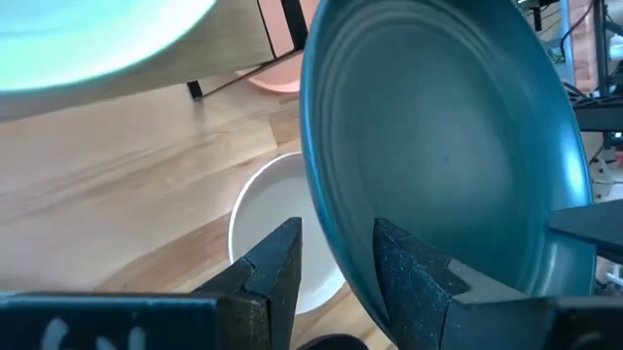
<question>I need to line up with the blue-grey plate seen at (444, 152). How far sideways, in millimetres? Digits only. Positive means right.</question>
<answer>59</answer>
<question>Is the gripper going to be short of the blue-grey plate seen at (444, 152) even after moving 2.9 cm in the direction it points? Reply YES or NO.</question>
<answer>YES</answer>
